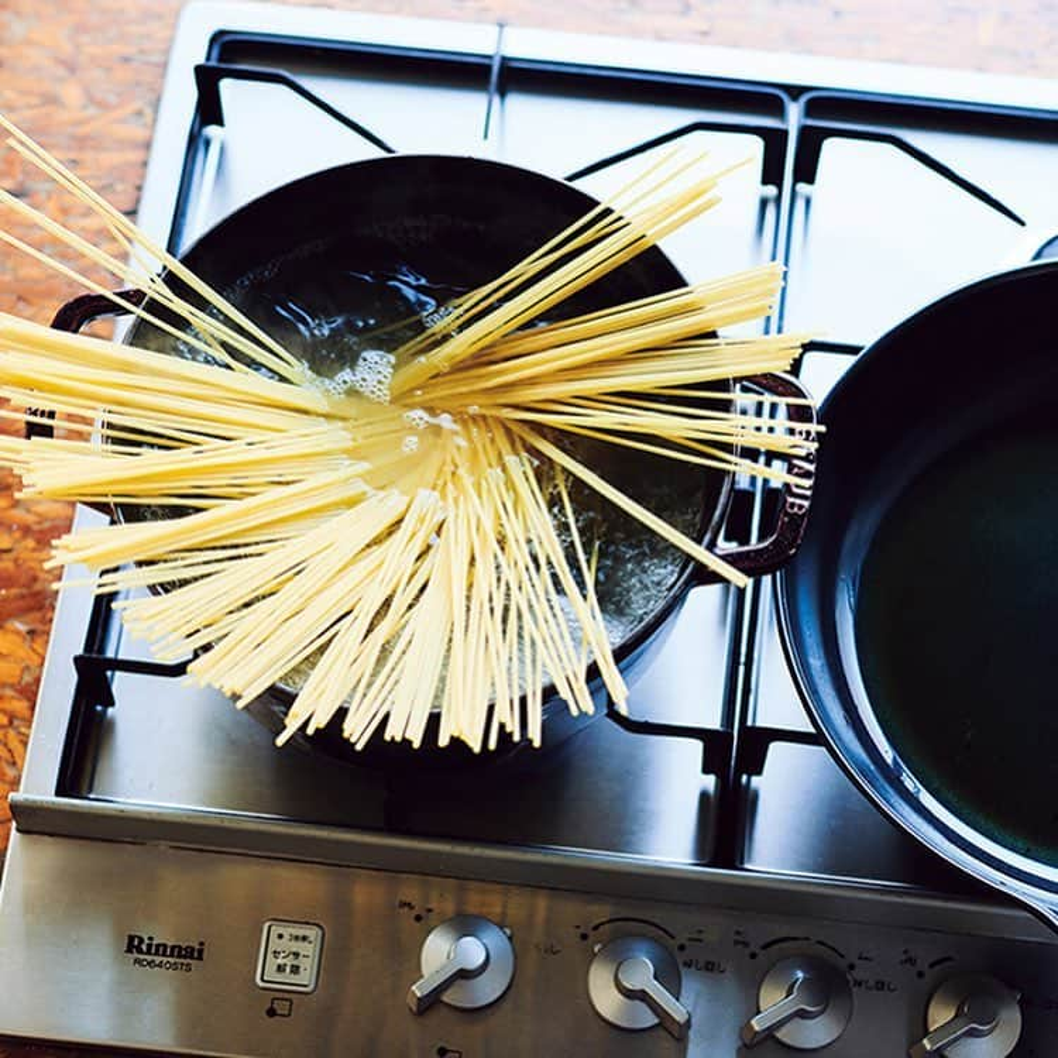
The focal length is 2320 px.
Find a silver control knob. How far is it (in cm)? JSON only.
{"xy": [801, 1005], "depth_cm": 100.2}
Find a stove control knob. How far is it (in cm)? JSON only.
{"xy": [463, 965], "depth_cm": 100.5}
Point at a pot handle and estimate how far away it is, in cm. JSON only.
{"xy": [787, 494], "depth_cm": 93.1}
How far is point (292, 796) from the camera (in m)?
1.051
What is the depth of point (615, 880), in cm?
102.7
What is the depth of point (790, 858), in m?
1.045
